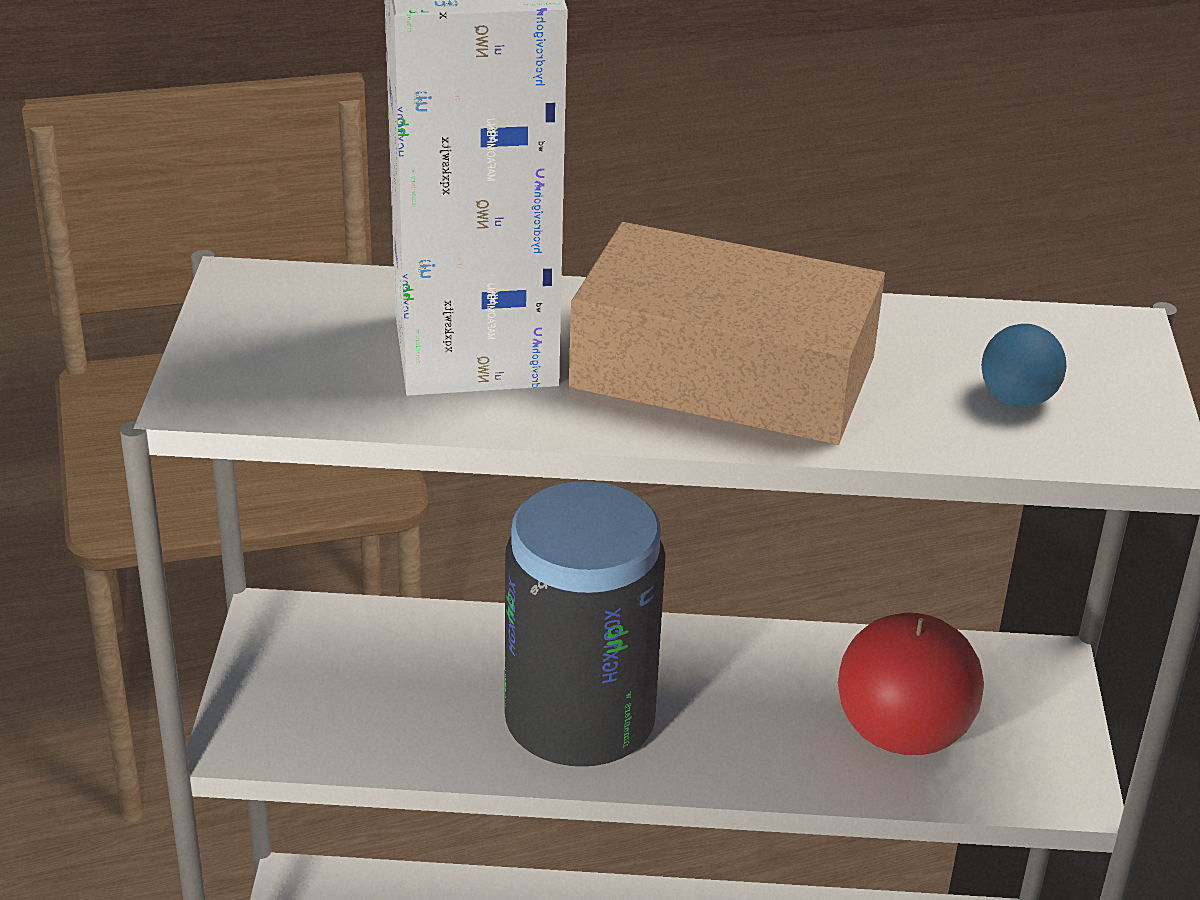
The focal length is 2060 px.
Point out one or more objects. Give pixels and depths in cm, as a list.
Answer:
- box (726, 331): 94.2 cm
- jar (583, 623): 103.4 cm

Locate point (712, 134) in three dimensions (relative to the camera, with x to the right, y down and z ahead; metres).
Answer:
(0.235, -0.660, 4.303)

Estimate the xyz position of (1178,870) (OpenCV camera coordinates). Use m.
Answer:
(0.376, 0.273, 1.338)

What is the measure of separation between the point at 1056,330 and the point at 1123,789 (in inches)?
18.40

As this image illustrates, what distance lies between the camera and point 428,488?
10.848 ft

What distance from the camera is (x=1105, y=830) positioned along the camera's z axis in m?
1.076

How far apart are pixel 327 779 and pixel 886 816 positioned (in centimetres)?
29.5

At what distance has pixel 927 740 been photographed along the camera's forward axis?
1082mm

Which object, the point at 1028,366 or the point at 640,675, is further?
the point at 640,675

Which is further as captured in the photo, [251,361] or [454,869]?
[454,869]

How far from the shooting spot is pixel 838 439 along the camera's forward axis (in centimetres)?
95.6

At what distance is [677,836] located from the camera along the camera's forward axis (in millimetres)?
2721

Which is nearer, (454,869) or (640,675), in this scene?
(640,675)

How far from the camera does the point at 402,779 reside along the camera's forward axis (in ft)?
3.578

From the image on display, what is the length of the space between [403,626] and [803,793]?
0.255 meters

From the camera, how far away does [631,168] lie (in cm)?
417.5

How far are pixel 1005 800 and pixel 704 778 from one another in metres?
0.160

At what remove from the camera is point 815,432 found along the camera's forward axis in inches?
37.70
